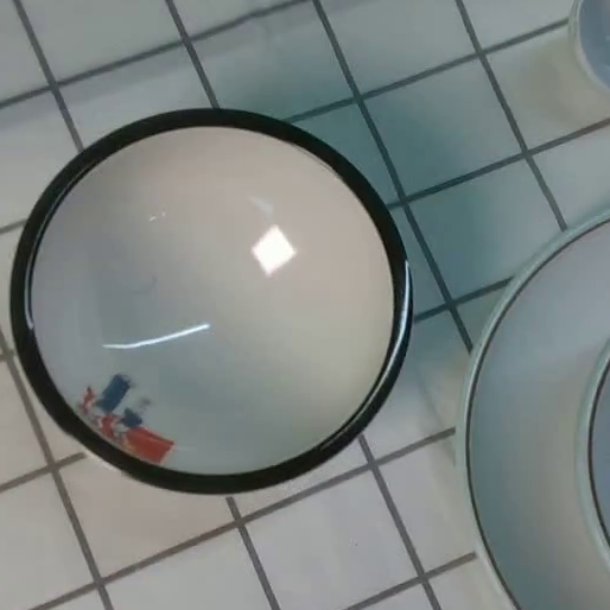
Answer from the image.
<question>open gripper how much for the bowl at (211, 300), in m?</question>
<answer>0.110</answer>
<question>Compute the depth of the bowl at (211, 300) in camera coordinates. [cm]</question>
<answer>33.1</answer>
